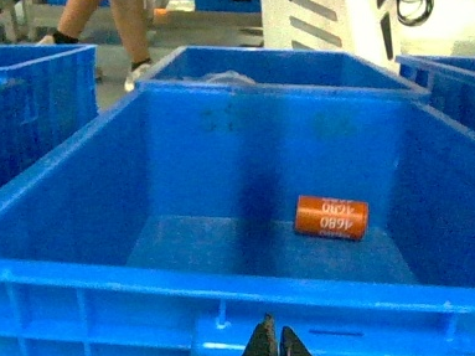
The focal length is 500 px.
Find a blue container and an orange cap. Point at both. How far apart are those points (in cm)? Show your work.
Blue container: pixel (110, 283), depth ~ 17.7 cm
Orange cap: pixel (323, 216), depth ~ 56.3 cm
Difference in the image plane ~ 16.1 cm
Depth difference = 56.3 - 17.7 = 38.6 cm
Straight-line distance = sqrt(difference in the image plane**2 + depth difference**2) = sqrt(16.1**2 + 38.6**2) = 41.8 cm
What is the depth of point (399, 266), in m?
0.522
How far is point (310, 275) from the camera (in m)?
0.510
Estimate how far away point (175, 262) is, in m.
0.533
